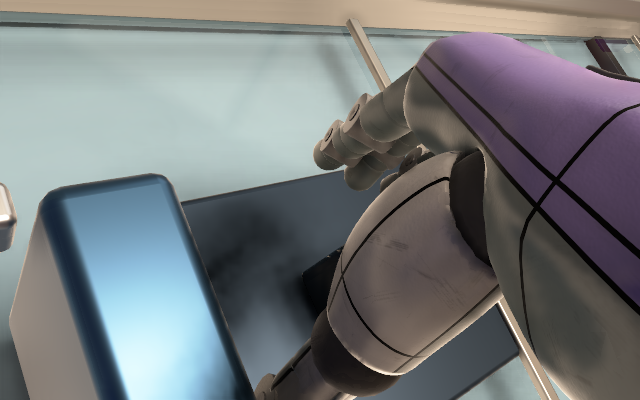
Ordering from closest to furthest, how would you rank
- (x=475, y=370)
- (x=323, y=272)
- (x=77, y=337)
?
(x=77, y=337), (x=323, y=272), (x=475, y=370)

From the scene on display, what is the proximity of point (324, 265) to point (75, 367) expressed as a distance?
13.6cm

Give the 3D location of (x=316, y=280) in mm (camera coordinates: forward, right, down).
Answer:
(240, -2, 37)

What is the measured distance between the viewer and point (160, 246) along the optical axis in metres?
0.114

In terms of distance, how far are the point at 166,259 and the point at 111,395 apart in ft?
0.095

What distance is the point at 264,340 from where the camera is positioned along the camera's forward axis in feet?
0.742

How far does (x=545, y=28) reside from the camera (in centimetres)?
57.5

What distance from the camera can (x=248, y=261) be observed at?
0.785ft

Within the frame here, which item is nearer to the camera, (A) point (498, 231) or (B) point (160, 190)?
(A) point (498, 231)

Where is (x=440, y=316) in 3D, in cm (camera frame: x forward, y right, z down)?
(9.4, 2.2, 2.1)

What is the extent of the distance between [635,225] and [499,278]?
25 millimetres

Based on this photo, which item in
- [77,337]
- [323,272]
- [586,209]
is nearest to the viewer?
[586,209]

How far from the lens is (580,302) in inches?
2.42

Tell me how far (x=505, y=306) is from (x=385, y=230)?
25.0 cm

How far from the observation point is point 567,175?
68 millimetres

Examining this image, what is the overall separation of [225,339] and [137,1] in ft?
0.760

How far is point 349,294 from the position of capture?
10.2cm

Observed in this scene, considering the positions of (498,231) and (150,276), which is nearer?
(498,231)

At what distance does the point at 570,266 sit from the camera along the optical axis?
0.204ft

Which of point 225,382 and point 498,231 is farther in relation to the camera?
point 225,382

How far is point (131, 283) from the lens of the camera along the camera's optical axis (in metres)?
0.107

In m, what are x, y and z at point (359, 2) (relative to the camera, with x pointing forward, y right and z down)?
(0.373, 0.028, -0.142)
